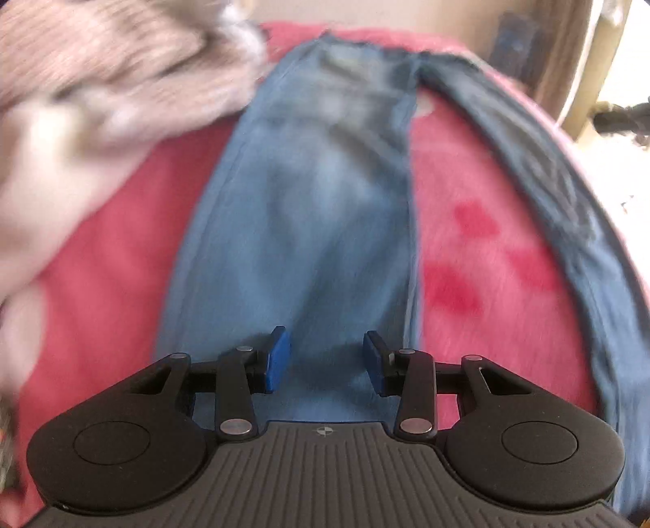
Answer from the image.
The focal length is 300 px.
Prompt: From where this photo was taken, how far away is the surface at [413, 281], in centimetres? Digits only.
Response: 16.2

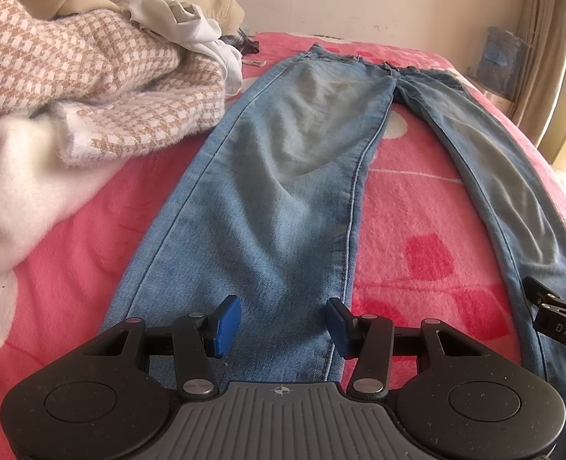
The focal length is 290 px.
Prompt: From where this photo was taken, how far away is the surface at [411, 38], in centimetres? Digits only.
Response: 110.7

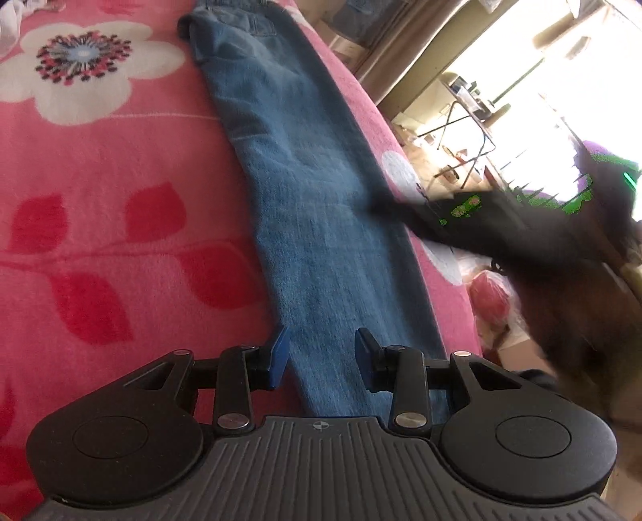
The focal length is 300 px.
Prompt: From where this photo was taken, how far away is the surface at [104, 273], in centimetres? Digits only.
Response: 14.1

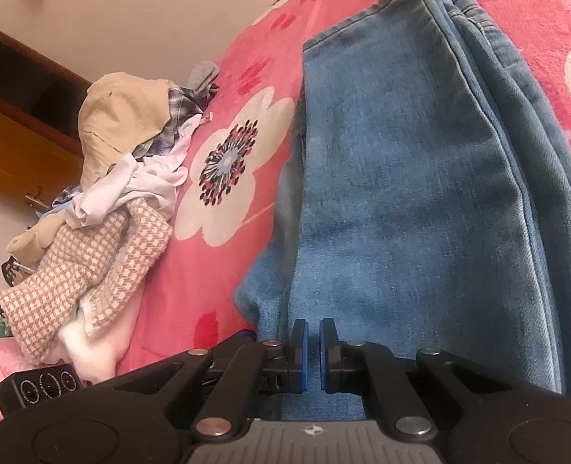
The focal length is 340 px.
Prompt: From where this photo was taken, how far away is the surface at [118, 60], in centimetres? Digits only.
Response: 157.0

